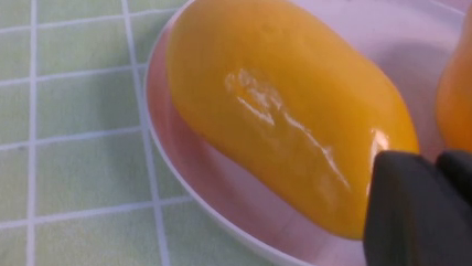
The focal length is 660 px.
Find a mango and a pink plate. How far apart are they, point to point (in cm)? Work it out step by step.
Mango: at (268, 84), depth ~ 23.3 cm
Pink plate: at (396, 7), depth ~ 33.7 cm
Difference in the image plane ~ 8.7 cm
Depth difference = 33.7 - 23.3 = 10.4 cm
Straight-line distance = sqrt(difference in the image plane**2 + depth difference**2) = sqrt(8.7**2 + 10.4**2) = 13.6 cm
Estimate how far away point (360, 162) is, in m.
0.211
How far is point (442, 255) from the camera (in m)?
0.075
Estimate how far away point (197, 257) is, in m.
0.242
